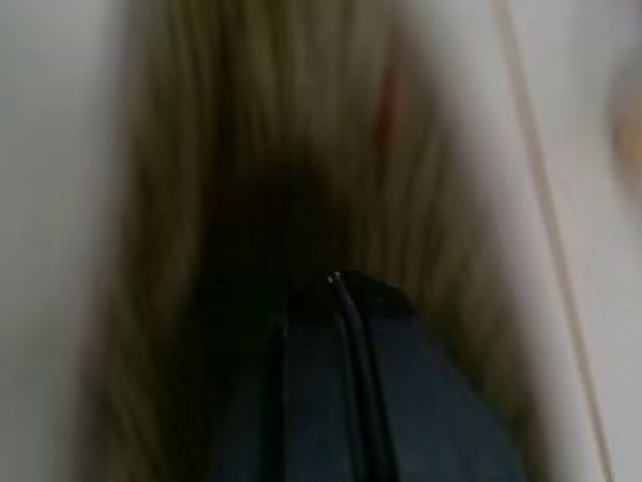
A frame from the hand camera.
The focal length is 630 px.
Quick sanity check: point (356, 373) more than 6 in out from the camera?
No.
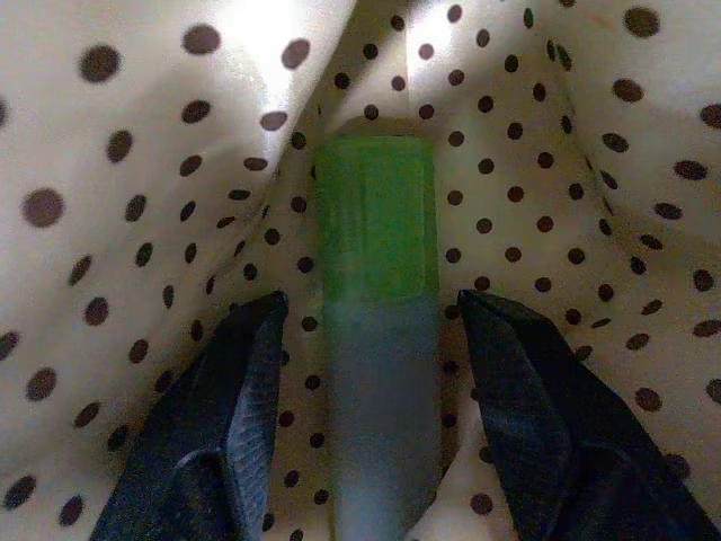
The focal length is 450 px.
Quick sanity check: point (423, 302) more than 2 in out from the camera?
Yes.
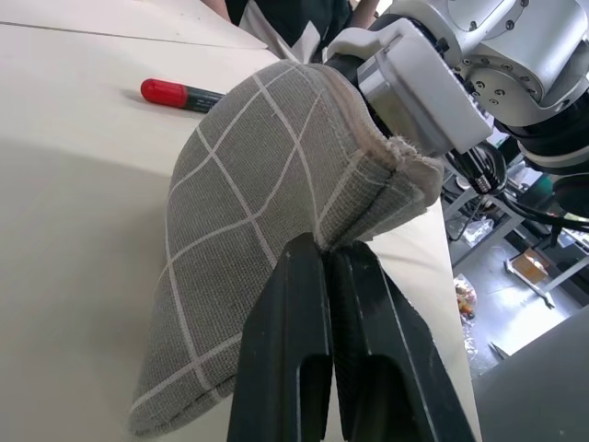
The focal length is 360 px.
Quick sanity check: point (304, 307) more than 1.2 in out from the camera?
Yes.
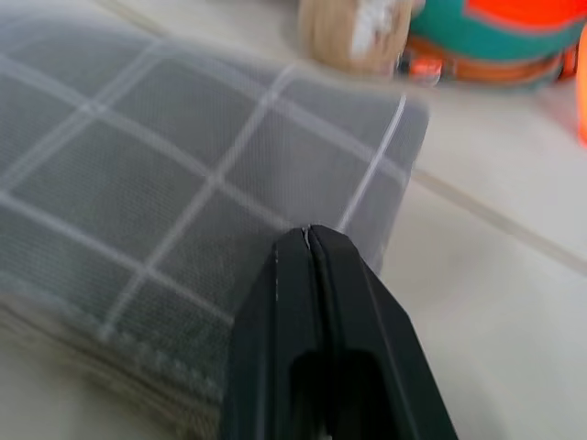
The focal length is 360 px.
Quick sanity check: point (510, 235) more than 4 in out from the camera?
Yes.
